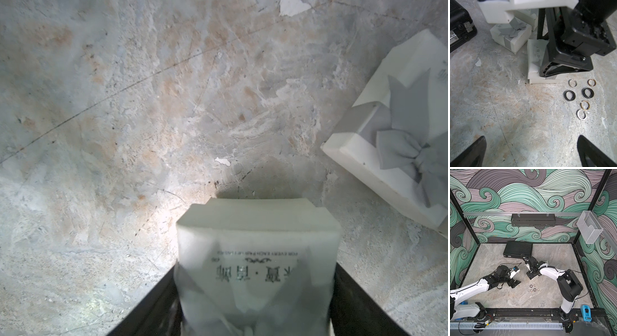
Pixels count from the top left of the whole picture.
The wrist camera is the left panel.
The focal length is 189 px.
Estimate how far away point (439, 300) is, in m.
0.16
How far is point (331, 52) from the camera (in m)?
0.14
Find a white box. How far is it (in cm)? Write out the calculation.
Location: (255, 230)
Edges: (175, 267), (335, 267)
Apparent span = 335 - 175 = 160 px
Physical span ≈ 6.9 cm
Distance from the camera = focal length * physical span / apparent span = 189 * 6.9 / 160 = 8.2 cm
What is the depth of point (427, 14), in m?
0.14
